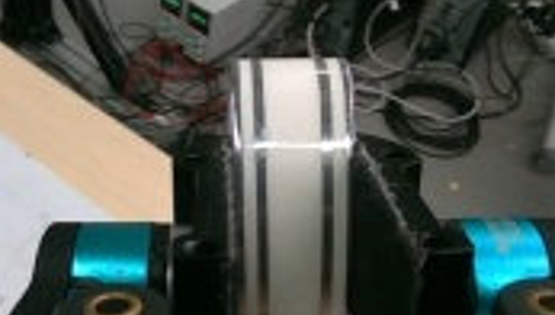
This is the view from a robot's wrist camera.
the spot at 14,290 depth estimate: 0.41m
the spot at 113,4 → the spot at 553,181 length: 1.11m
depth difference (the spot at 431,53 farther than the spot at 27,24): 0.26m
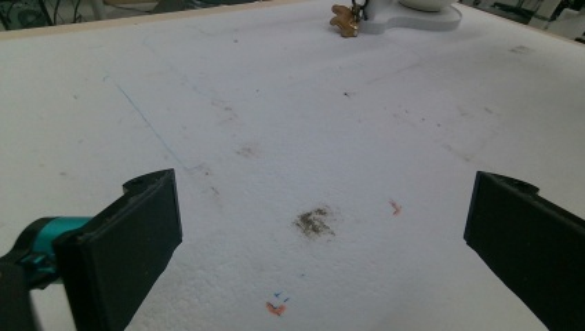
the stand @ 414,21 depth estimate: 0.46m
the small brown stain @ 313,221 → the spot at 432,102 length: 0.20m
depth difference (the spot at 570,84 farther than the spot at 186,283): 0.23m
